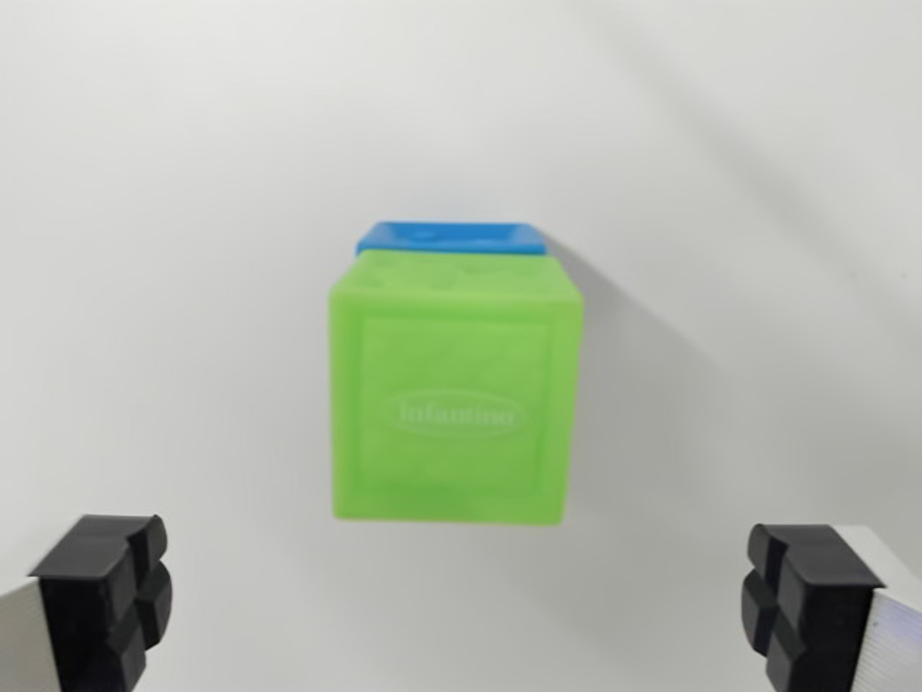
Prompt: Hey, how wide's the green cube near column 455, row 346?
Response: 0.051m.

